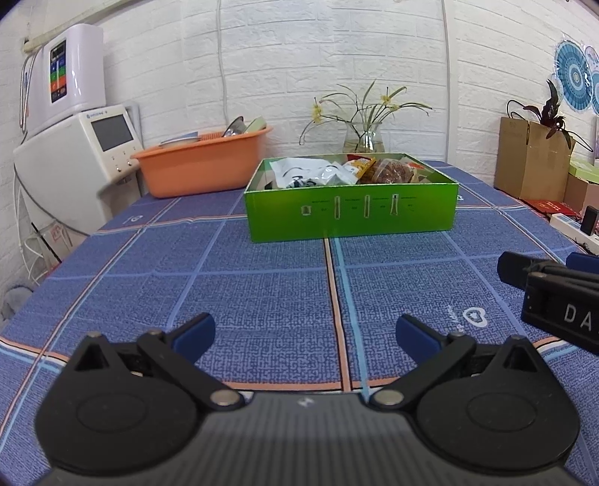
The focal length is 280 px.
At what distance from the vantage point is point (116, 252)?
13.98 inches

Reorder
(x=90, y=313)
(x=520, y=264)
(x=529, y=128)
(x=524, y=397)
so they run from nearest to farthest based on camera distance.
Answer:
1. (x=524, y=397)
2. (x=520, y=264)
3. (x=90, y=313)
4. (x=529, y=128)

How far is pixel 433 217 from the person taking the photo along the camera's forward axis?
34.1 centimetres

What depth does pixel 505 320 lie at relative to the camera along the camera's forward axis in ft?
0.655

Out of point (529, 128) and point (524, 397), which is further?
point (529, 128)

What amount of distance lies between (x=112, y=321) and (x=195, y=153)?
0.381m

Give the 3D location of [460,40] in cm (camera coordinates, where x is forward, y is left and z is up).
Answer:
(56.9, -45.7, 62.5)

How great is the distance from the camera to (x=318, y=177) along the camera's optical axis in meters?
0.332

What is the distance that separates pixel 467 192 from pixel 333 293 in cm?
41.3

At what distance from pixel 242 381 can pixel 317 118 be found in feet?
2.099

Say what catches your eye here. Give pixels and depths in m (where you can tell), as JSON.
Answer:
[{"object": "white bag", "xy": [307, 177], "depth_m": 0.327}, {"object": "orange basin", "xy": [204, 170], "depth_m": 0.527}, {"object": "green box", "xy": [351, 213], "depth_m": 0.334}, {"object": "white appliance", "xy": [74, 157]}, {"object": "brown clear packet", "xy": [389, 172]}]

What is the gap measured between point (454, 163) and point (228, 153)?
0.672 metres

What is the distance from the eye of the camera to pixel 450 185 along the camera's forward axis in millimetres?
318

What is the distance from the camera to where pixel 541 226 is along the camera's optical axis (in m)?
0.350

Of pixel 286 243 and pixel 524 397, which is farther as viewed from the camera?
pixel 286 243

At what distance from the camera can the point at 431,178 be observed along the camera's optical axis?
1.295 feet

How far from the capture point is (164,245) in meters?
0.363

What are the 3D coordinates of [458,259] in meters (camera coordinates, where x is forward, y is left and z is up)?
(0.292, -0.175, -0.014)
